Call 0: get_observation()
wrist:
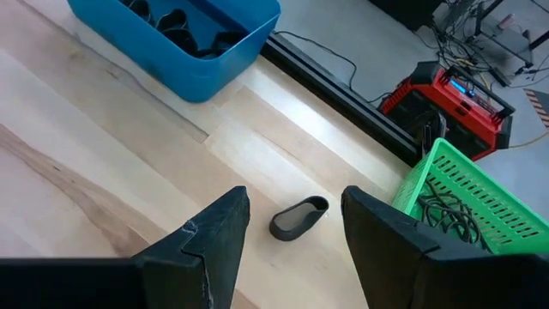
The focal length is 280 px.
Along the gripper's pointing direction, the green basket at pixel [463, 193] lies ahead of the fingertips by 15.7 centimeters.
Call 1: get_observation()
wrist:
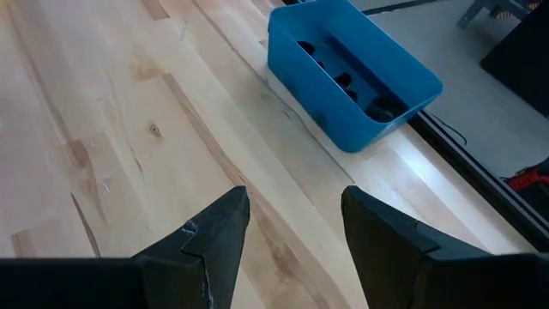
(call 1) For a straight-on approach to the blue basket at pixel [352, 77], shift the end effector 8.7 centimeters right and 2.0 centimeters up.
